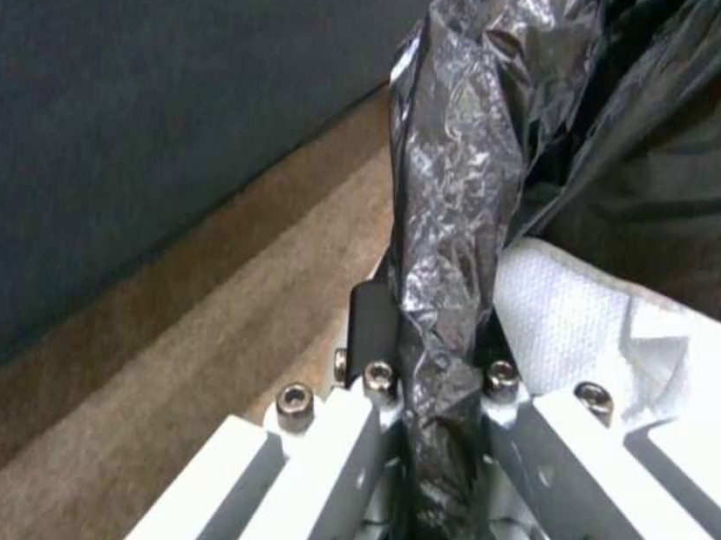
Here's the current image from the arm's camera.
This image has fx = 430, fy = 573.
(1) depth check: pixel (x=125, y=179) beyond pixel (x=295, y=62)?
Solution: No
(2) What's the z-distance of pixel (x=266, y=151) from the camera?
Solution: That's 28.2cm.
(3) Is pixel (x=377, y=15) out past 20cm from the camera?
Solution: Yes
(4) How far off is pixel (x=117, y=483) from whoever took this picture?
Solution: 36.4cm.
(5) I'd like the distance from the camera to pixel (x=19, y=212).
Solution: Somewhere near 18.8cm.
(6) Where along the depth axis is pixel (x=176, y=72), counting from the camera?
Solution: I'd say 21.8cm.
